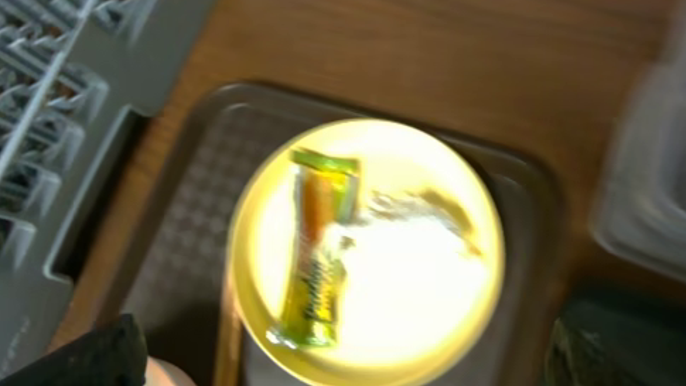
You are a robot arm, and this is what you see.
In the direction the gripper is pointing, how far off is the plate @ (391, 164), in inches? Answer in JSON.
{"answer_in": 9.2}
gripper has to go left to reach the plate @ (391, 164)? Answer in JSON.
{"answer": false}
